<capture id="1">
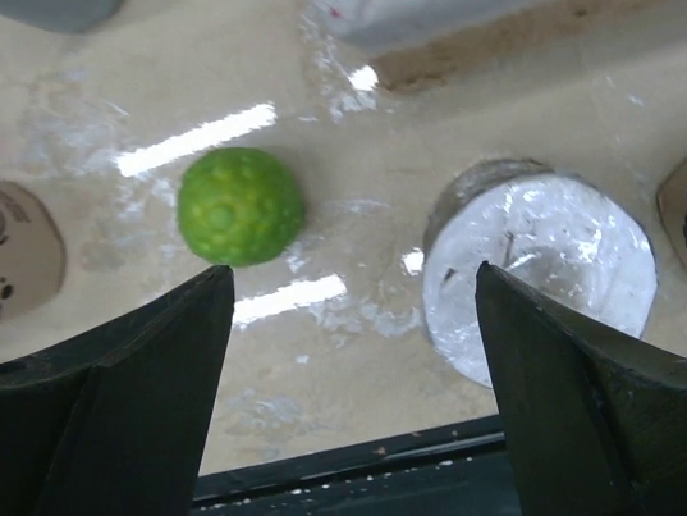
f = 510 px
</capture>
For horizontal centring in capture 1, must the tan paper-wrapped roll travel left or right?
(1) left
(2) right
(2)
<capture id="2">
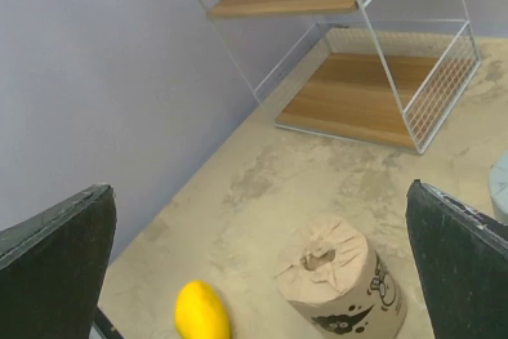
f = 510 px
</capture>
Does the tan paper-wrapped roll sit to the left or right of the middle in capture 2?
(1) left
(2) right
(2)
